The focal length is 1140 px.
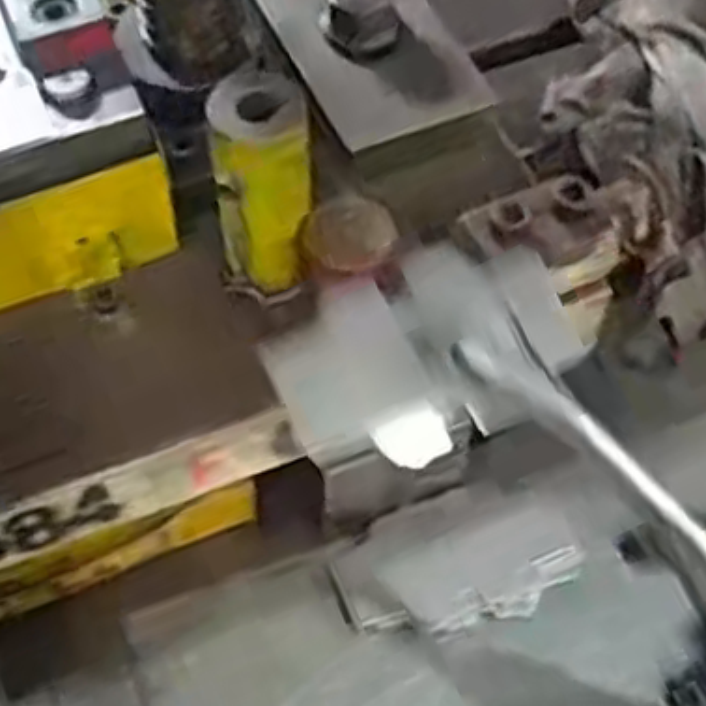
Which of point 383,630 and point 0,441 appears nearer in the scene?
point 0,441

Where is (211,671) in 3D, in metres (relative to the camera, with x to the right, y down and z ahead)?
(-0.069, 0.155, 0.550)

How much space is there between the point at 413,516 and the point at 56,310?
20.7 cm

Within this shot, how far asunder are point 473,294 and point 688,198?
0.349 m

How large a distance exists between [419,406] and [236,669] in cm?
21.6

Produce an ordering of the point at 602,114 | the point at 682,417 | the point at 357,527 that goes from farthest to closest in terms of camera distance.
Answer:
the point at 602,114
the point at 682,417
the point at 357,527

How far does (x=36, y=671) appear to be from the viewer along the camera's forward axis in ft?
1.767

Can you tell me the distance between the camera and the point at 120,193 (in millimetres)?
491

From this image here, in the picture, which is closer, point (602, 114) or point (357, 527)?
point (357, 527)

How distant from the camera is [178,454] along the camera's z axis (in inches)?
18.88

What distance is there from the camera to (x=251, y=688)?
0.546m

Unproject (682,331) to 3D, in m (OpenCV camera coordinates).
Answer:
(0.187, -0.012, 0.657)

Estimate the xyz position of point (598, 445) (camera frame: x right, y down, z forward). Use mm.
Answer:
(80, 30, 374)

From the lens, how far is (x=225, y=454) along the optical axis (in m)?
0.488

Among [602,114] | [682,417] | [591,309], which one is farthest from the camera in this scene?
[602,114]

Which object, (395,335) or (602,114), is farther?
(602,114)

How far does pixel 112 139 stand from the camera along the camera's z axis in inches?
18.39

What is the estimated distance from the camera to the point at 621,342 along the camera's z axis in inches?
25.73

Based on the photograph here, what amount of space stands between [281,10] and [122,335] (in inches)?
7.71

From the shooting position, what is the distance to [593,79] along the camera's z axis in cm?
73.1

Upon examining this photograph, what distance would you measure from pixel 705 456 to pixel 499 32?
38.0 cm

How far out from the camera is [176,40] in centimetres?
52.0

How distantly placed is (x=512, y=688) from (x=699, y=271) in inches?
11.06
